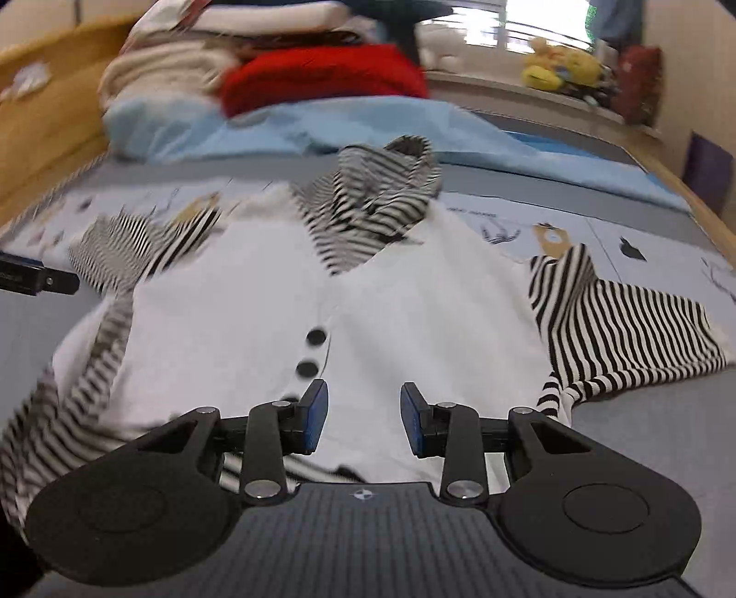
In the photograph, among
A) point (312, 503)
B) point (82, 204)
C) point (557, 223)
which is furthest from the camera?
point (82, 204)

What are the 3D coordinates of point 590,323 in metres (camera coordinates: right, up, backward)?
(0.246, -0.016, -0.320)

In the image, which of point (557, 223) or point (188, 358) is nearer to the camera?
point (188, 358)

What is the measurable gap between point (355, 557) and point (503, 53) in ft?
7.261

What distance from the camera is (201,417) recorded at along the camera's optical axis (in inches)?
3.22

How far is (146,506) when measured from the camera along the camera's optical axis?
45 millimetres

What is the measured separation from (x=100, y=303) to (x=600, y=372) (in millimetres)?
593

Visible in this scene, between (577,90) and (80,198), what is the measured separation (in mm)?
1763

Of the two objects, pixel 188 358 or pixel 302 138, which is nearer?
pixel 188 358

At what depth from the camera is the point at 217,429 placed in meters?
0.081

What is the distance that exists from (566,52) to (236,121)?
1263mm

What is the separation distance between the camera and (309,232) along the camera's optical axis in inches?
18.13

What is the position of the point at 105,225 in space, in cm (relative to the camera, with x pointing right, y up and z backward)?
(-49.7, 15.9, -50.7)

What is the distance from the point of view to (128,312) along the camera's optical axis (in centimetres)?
35.0

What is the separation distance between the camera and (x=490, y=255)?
0.404 m

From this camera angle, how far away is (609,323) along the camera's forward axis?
0.319 m

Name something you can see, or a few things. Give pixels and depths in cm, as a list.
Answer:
- jacket (414, 299): 35.6 cm

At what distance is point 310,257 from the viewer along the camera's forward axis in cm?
42.3
